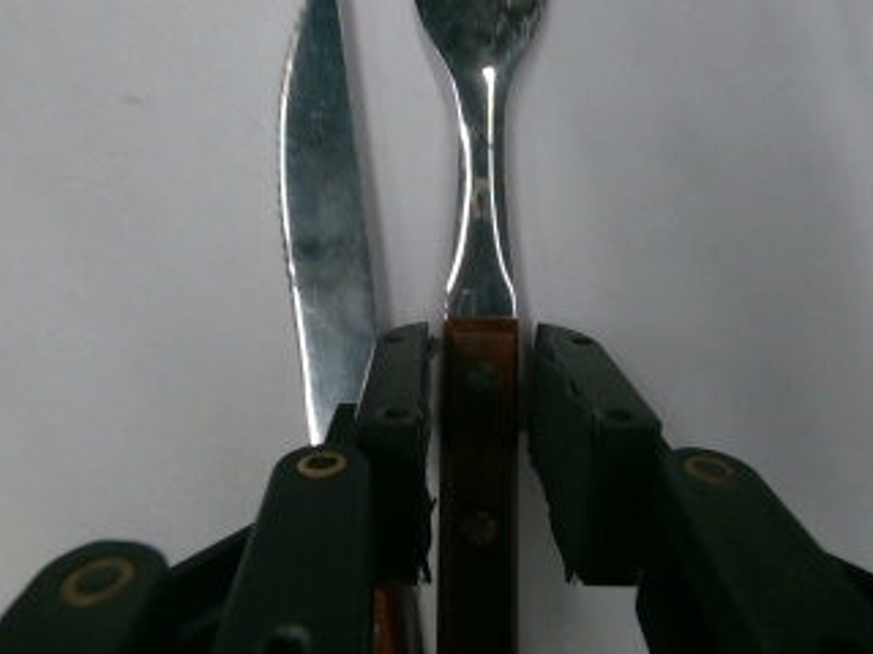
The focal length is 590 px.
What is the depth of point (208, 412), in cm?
10.7
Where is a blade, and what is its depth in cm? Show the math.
Position in the image: (323, 230)
Opposite edges: (286, 225), (362, 216)
Apparent span = √((362 − 286)² + (225 − 216)²) = 77 px
True span ≈ 1.3 cm
Distance = focal length × true span / apparent span = 590 × 1.3 / 77 = 10.0 cm
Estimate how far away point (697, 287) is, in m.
0.10
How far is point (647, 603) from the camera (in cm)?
6.8
